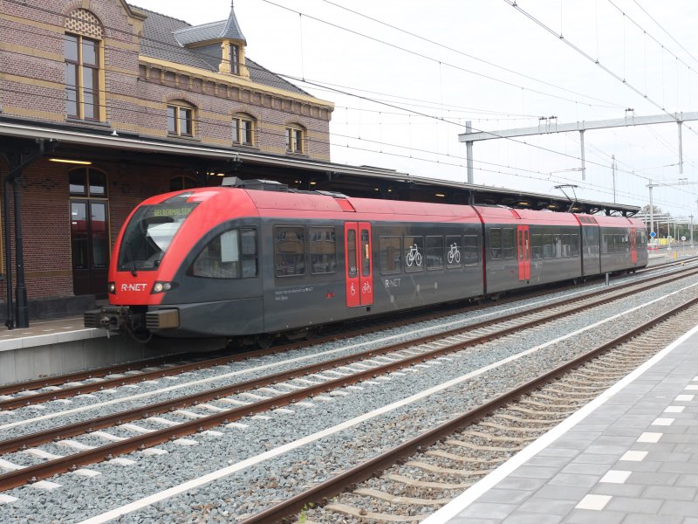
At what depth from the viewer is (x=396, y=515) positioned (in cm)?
518

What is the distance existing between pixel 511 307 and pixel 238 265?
11005 mm

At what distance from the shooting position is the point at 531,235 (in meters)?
24.4

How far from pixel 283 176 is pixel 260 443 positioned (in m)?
13.5

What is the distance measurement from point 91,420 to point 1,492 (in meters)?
2.04

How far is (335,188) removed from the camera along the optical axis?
22875 millimetres

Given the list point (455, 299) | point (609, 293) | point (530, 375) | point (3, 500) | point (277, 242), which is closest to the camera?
point (3, 500)

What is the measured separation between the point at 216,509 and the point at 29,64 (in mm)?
16346

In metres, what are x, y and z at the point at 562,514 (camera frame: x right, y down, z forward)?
(1.30, 1.53, 4.41)

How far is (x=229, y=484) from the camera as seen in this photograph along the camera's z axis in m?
5.94

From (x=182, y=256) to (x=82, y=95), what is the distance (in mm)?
10461

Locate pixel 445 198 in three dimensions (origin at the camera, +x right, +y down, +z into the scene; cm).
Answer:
(390, -256, 2936)

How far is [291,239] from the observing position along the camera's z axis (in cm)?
1352

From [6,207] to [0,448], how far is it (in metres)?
7.67

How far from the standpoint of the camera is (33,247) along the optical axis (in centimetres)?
1667

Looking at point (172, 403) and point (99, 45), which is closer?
point (172, 403)

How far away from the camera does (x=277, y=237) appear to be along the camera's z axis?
13.2 meters

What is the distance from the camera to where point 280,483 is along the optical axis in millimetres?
5965

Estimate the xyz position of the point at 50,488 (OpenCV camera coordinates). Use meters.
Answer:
(-2.47, 1.87, 6.01)

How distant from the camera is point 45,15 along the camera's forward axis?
18.9m

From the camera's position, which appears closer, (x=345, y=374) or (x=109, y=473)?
(x=109, y=473)

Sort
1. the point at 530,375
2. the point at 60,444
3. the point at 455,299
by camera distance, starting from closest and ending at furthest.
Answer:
the point at 60,444, the point at 530,375, the point at 455,299

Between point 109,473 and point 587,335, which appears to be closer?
point 109,473
